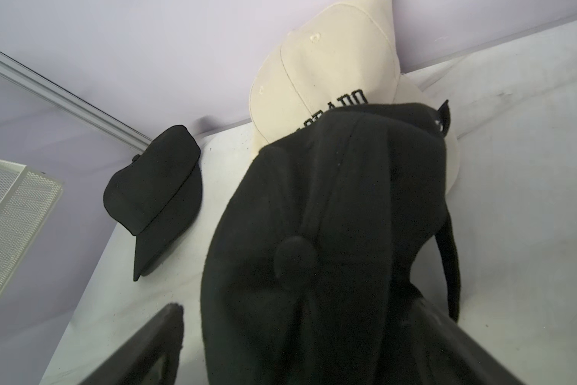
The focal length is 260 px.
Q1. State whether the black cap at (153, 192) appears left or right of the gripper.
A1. Left.

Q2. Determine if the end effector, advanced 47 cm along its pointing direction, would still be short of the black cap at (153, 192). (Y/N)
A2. N.

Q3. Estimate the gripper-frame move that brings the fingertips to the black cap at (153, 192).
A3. Left 23.1 cm, down 12.7 cm and forward 28.8 cm.

